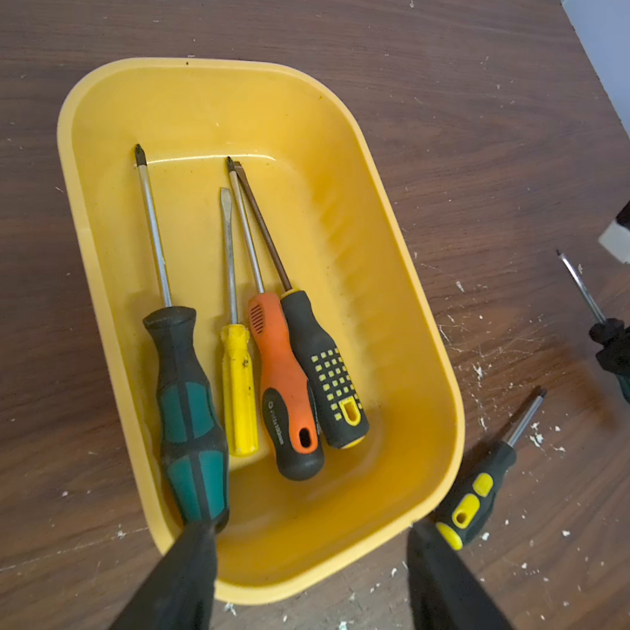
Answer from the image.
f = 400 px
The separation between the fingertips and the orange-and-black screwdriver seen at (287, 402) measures 125mm.
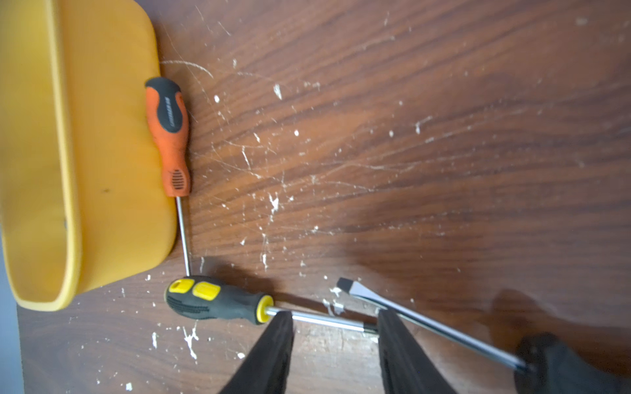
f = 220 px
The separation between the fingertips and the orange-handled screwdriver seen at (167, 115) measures 173mm.
